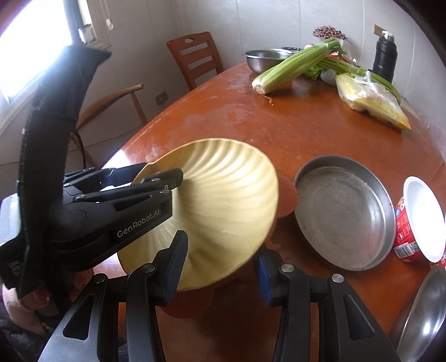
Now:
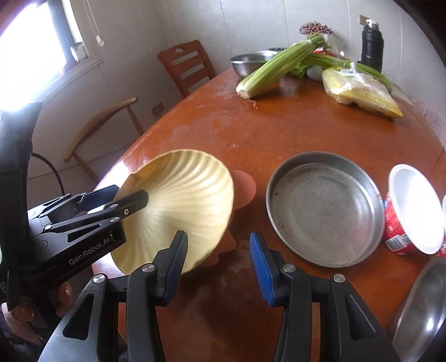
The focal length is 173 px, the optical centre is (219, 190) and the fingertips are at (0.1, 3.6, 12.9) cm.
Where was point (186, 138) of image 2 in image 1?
[200, 128]
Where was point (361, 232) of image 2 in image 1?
[373, 238]
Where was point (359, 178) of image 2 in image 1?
[373, 185]
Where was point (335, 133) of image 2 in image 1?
[349, 139]
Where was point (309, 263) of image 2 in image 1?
[329, 265]
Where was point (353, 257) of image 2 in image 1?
[366, 262]
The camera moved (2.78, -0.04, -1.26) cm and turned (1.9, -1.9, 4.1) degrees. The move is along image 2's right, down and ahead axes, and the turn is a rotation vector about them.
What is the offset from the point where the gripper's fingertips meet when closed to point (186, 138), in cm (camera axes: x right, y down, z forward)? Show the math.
In image 1: (200, 128)
Lens distortion: small
Without the rotation = (200, 128) rotated by (-1.9, 1.9, -4.1) degrees = (202, 136)
Disparity in x = 202 − 186 = 16 px
Pixels from centre = 202 − 219 = -17 px
Depth = (focal length × move right − pixels from centre × move ahead) / disparity = (173 × 2.78 − (-17) × (-1.26)) / 16 = (480.94 − 21.42) / 16 = 459.52 / 16 = 28.7 cm
Right of the camera ≈ -5.9 cm
Down from the camera ≈ -9.1 cm
From the fingertips = (right, down, depth) − fingertips = (-5.9, -9.1, 28.7) − (0.1, 3.6, 12.9) = (-6.0, -12.7, 15.8) cm
Between the fingers? no
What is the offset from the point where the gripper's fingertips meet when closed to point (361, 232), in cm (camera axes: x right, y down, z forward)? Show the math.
In image 1: (373, 238)
Lens distortion: too large to triangulate
Estimated depth ≈ 13.3 cm
Right of the camera ≈ 15.0 cm
Down from the camera ≈ 4.5 cm
From the fingertips = (right, down, depth) − fingertips = (15.0, 4.5, 13.3) − (0.1, 3.6, 12.9) = (14.9, 0.9, 0.4) cm
Between the fingers? no
